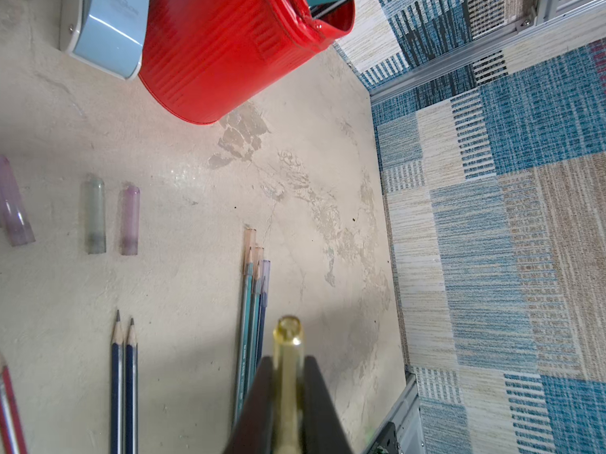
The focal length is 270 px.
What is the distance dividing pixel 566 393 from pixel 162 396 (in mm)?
718

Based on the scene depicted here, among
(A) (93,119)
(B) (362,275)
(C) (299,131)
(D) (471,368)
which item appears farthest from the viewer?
(D) (471,368)

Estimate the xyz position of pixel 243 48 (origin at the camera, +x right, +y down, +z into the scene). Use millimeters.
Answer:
(-40, -111, 174)

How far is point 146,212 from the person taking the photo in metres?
0.206

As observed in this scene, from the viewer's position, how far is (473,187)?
65.3cm

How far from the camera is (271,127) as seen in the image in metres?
0.360

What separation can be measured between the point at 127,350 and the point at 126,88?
0.184 m

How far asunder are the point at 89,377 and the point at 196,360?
75 mm

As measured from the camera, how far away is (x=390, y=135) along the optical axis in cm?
77.2

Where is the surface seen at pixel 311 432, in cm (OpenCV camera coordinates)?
(0.2, 4.5, 6.5)

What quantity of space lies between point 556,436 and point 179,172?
0.793 metres

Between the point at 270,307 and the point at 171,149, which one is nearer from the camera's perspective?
the point at 171,149

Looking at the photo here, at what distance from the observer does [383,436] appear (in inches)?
19.15

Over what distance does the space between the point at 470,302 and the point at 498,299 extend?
5.3 centimetres

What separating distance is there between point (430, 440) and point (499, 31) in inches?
35.96

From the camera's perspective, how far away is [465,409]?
2.093 feet

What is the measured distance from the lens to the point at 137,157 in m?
0.206

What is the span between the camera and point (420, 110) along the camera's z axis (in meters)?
0.731

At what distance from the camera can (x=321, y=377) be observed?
8.4 cm

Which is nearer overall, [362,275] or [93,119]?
[93,119]

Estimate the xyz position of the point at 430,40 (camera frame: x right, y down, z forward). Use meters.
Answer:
(0.306, -0.422, 0.652)

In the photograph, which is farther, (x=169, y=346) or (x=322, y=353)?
(x=322, y=353)

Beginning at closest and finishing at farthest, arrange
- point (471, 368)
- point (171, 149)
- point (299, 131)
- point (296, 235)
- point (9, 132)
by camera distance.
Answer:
point (9, 132) < point (171, 149) < point (296, 235) < point (299, 131) < point (471, 368)
